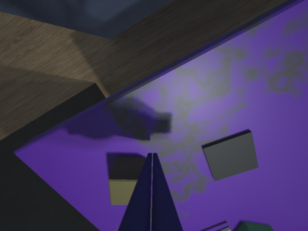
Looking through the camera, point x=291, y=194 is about 18.6 cm away.
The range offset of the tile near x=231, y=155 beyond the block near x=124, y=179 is 2.4 cm.
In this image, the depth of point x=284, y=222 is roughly 20.9 cm.
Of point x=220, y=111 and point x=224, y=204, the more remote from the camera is point x=224, y=204.
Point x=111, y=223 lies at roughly 20.3 cm from the camera.
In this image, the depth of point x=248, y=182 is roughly 17.7 cm.
